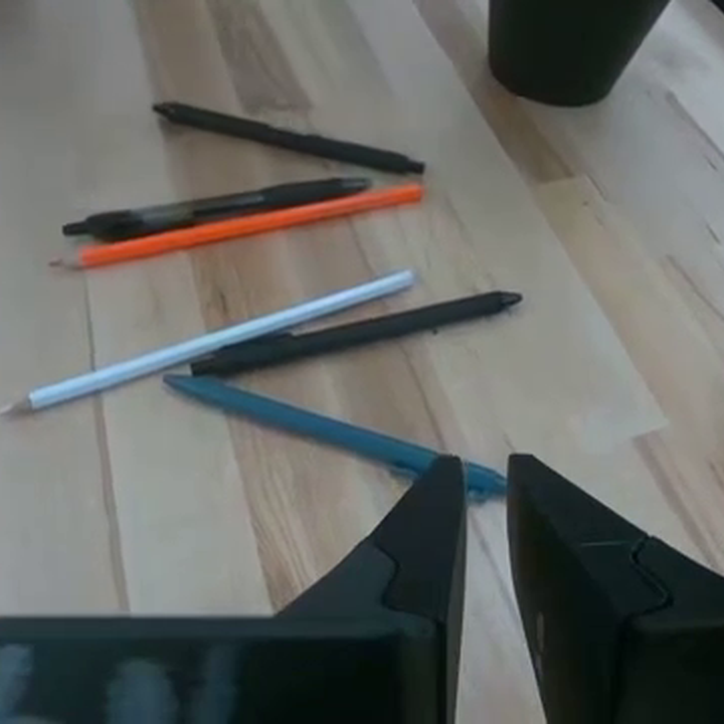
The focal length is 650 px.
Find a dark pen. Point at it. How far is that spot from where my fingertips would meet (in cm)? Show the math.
Where the fingertips would meet: pixel (485, 476), depth ≈ 10.9 cm
Dark pen: pixel (135, 222), depth ≈ 29.6 cm
Forward = object depth - fingertip depth = 29.6 - 10.9 = 18.7 cm
Right of the fingertips ≈ -14.1 cm
Down from the fingertips ≈ -8.4 cm
Straight-line distance = sqrt(forward^2 + right^2 + down^2) = sqrt(18.7^2 + (-14.1)^2 + (-8.4)^2) = 24.9 cm
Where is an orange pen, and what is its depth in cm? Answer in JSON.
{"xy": [175, 240], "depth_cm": 29.5}
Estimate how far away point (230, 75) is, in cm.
36.9
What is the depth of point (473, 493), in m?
0.248
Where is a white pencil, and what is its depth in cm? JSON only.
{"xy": [127, 371], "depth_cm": 25.6}
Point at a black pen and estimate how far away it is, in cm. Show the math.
Position in the image: (274, 350)
Opposite edges: (191, 369), (519, 294)
Size in pixels = sqrt((519 - 191)^2 + (369 - 294)^2) = 336 px
Actual size ≈ 14.5 cm
Distance from the camera = focal length * actual size / size in pixels = 650 * 14.5 / 336 = 28.1 cm
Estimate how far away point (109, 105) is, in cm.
34.3
